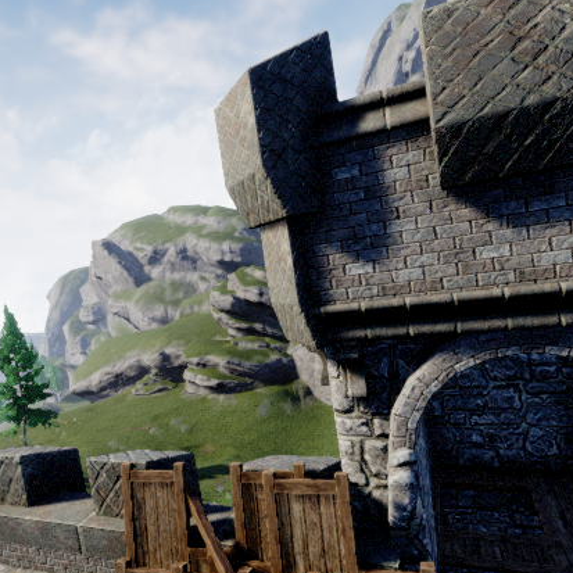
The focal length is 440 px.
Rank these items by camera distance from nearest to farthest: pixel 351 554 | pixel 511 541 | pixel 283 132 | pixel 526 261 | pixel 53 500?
1. pixel 526 261
2. pixel 283 132
3. pixel 351 554
4. pixel 511 541
5. pixel 53 500

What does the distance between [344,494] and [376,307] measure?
8.20 feet

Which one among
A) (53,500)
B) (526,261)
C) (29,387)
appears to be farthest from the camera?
(29,387)

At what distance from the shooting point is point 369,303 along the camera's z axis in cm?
563

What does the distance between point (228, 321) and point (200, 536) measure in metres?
57.6

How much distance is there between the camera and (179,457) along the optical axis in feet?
26.8

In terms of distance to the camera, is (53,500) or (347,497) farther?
(53,500)

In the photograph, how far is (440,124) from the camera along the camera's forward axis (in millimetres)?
4699

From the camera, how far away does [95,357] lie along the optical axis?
7397 cm

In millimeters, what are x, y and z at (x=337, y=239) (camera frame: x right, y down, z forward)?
(637, -605, 5705)

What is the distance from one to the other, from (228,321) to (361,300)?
59287 mm

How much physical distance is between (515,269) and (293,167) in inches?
110

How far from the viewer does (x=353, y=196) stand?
18.3 feet

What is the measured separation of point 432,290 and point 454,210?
0.96 m

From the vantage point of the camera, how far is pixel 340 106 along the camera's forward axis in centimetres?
551

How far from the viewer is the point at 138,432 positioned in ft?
161

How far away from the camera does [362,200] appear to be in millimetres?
5550

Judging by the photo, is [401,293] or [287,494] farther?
[287,494]

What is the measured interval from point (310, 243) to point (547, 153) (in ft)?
8.86

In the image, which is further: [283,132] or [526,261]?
[283,132]

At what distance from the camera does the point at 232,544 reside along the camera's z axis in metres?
6.57

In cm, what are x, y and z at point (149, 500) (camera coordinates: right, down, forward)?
(-217, 334, 685)

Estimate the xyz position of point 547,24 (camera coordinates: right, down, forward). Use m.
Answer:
(2.42, -2.45, 4.31)
